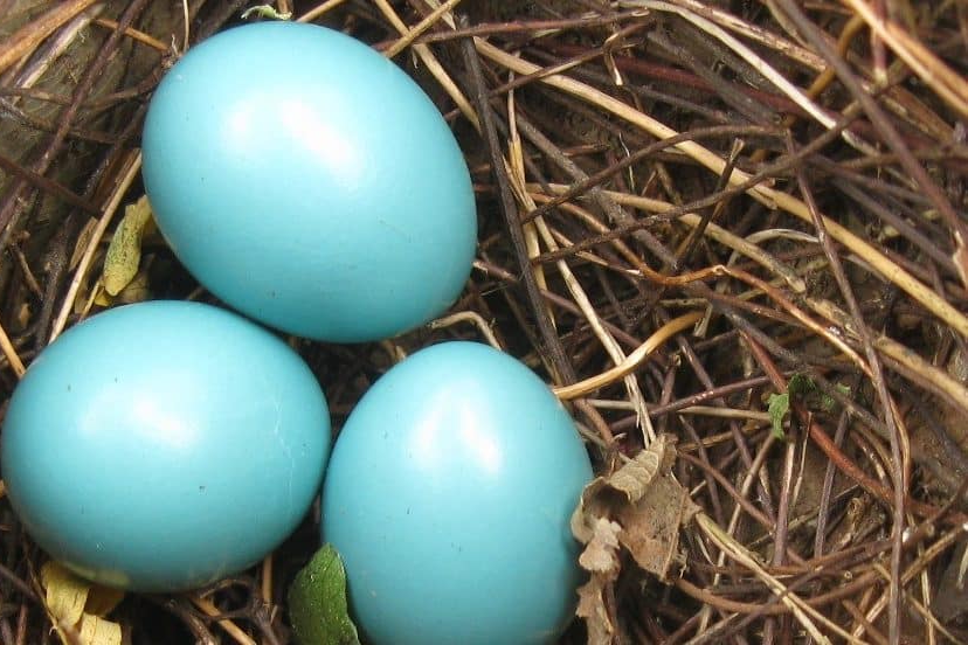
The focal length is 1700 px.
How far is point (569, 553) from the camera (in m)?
0.114
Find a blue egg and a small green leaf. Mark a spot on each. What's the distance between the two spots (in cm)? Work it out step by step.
Blue egg: at (309, 184), depth: about 11.3 cm
Small green leaf: at (125, 248), depth: about 12.6 cm
Difference in the image plane: about 1.5 cm
Depth difference = 12.6 - 11.3 = 1.3 cm
Distance = sqrt(difference in the image plane^2 + depth difference^2) = sqrt(1.5^2 + 1.3^2) = 2.0 cm
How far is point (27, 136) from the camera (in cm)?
12.2
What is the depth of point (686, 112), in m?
0.127
